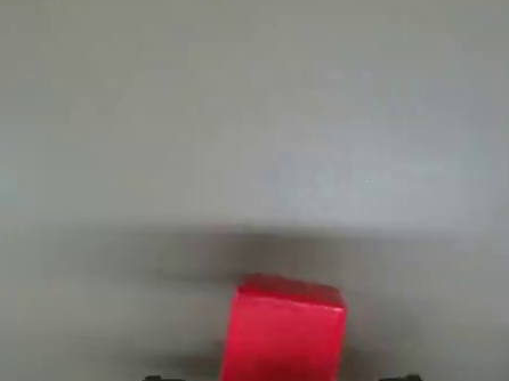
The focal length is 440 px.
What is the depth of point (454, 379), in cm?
23.7
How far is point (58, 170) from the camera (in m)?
0.228
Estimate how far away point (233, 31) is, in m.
0.224
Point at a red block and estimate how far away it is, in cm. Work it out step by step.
Position in the image: (288, 322)
Opposite edges: (228, 332), (340, 350)
Size in the image = √((340 − 228)² + (350 − 332)²) = 113 px
True size ≈ 4.9 cm
Depth = focal length × true size / size in the image = 440 × 4.9 / 113 = 19.1 cm
